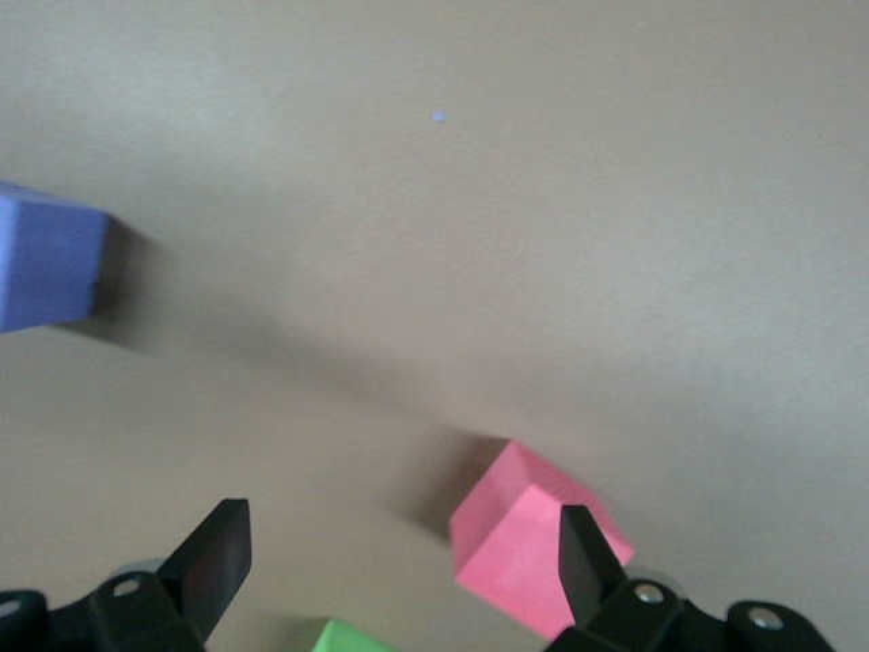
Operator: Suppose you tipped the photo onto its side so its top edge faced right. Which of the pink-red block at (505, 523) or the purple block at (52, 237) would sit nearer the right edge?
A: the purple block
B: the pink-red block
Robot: A
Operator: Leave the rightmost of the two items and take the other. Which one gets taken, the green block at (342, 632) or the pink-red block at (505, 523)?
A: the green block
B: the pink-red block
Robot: A
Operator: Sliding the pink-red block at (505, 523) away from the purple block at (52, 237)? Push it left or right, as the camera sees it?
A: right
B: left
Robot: A
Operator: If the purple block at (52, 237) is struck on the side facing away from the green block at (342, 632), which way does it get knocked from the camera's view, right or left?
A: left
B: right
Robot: B
